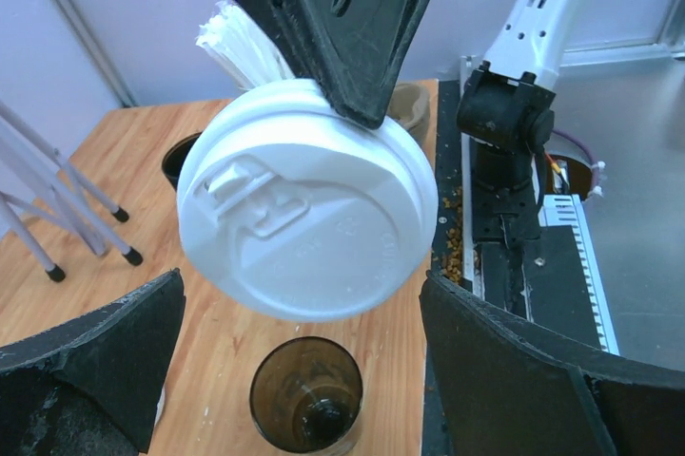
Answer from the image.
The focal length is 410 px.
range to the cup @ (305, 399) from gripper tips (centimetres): 27.9
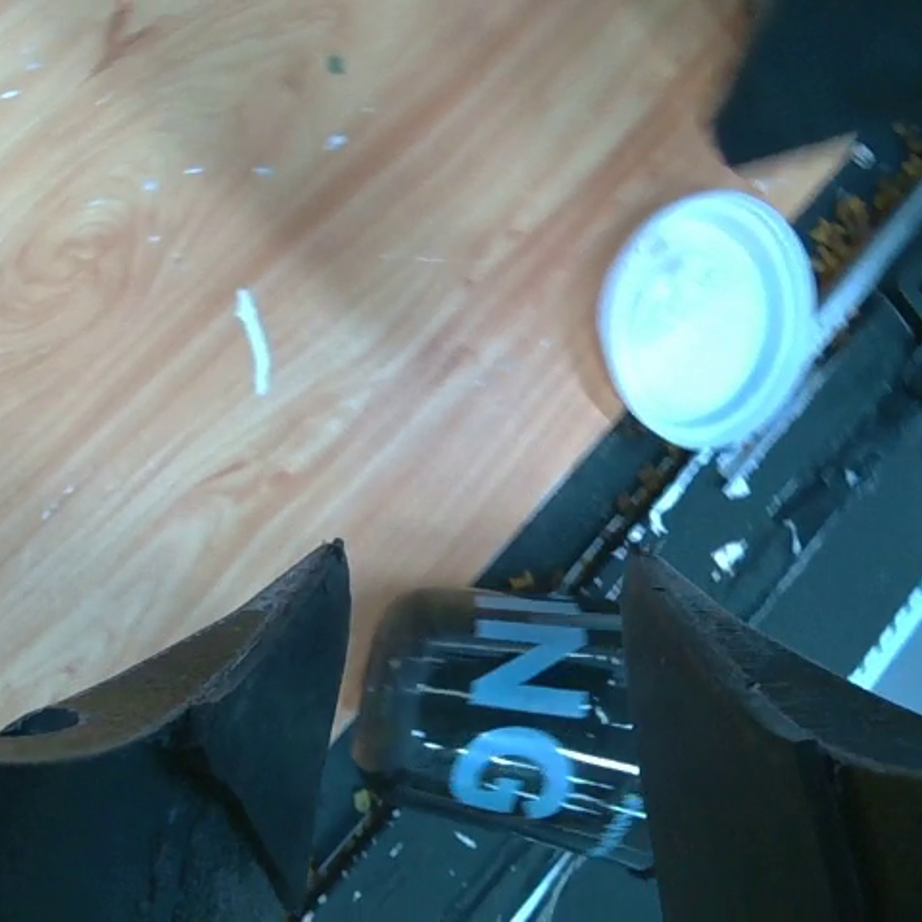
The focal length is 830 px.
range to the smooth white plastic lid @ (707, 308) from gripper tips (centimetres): 20.1
